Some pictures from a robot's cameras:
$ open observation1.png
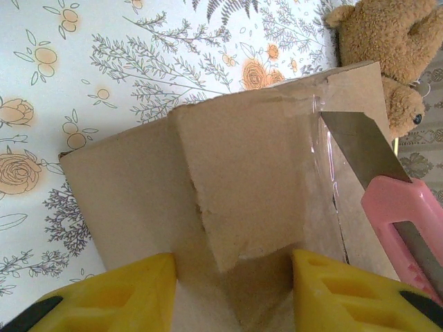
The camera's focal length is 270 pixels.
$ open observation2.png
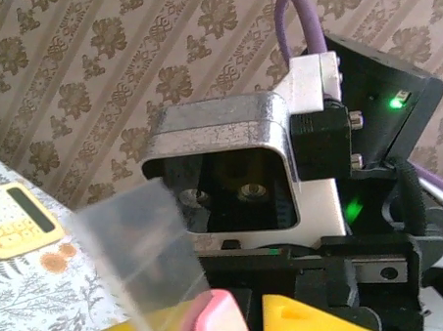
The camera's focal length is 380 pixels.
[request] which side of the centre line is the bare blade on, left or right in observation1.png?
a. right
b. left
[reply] a. right
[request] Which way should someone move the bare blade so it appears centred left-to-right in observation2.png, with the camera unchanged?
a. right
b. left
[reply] a. right
